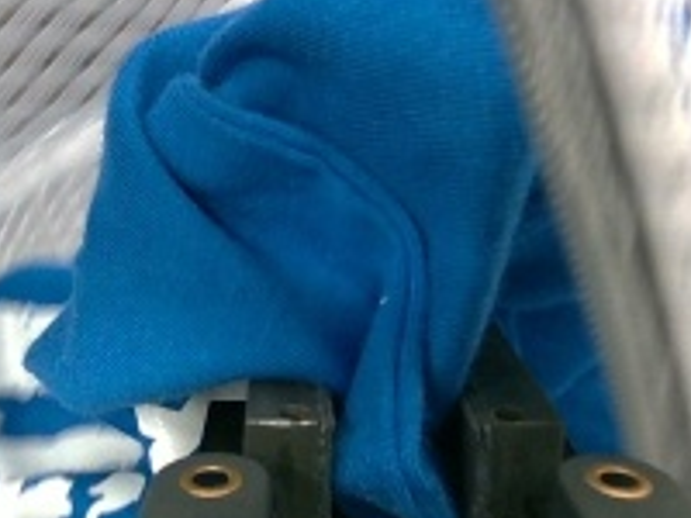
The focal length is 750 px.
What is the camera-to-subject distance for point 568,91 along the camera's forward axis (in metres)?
0.074

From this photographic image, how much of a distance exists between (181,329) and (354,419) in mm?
22

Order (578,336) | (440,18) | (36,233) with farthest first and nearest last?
(36,233), (578,336), (440,18)

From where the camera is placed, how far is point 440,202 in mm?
78

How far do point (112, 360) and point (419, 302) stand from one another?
0.037 m

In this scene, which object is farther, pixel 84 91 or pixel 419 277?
pixel 84 91

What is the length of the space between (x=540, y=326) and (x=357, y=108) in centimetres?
3.7

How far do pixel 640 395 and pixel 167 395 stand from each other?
53mm

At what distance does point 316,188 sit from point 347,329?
16 mm

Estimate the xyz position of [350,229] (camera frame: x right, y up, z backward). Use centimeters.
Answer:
(0.0, 0.3, -8.1)

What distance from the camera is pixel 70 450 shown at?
10.4cm

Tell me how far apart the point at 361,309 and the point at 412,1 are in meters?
0.032

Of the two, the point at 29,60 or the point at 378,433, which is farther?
the point at 29,60

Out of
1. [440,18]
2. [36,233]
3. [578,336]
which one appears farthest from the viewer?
[36,233]

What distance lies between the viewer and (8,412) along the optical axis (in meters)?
0.117

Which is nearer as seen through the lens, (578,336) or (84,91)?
(578,336)

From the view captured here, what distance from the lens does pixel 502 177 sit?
0.077m

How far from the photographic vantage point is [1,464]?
0.104 metres

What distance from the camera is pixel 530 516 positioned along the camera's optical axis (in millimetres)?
74

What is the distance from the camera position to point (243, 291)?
8.3 centimetres

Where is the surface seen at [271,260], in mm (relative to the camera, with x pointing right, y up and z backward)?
(-8, 0, -83)

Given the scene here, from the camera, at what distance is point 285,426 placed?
0.074 metres

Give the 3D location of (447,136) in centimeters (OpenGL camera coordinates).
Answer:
(1.0, 1.2, -7.6)
